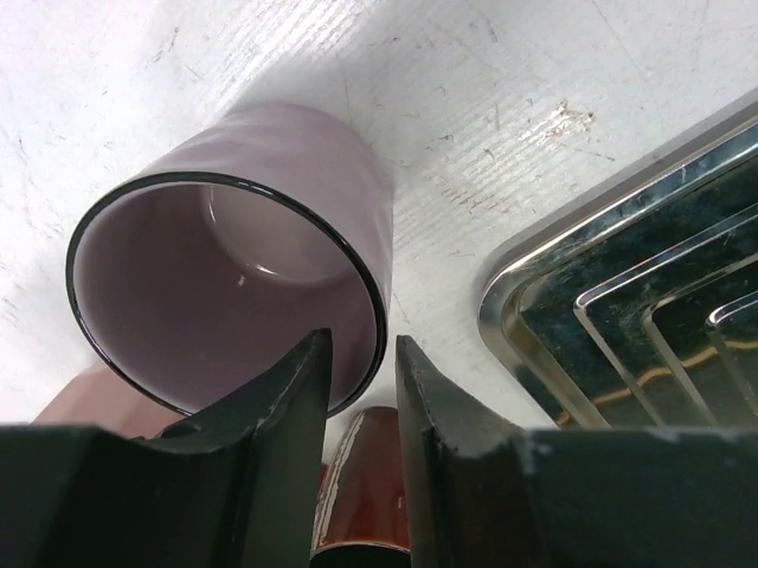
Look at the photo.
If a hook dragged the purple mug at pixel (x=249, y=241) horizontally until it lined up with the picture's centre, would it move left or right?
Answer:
right
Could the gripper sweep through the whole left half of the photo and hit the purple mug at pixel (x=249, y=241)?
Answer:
yes
